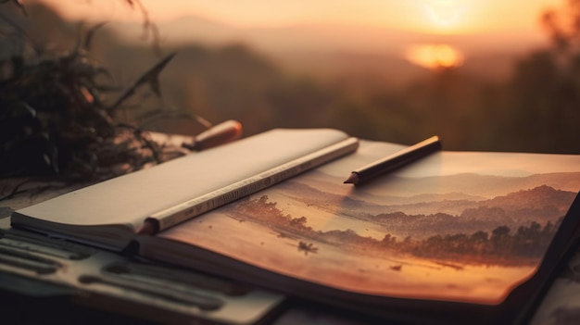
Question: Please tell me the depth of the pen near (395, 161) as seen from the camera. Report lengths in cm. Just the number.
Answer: 85.2

